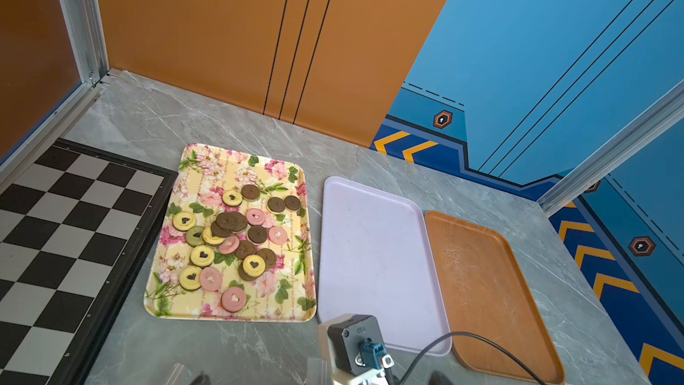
where is the pink cookie @ [233, 299] relative to the flowered tray @ [213, 169] in camera left/right, up/down, forward/back terms? In inches, please. Count left and up and forward as positive.
[-2.9, -7.1, -5.0]

So the gripper opens to 6.6 inches. Is the flowered tray @ [213, 169] narrow enough for it?
No

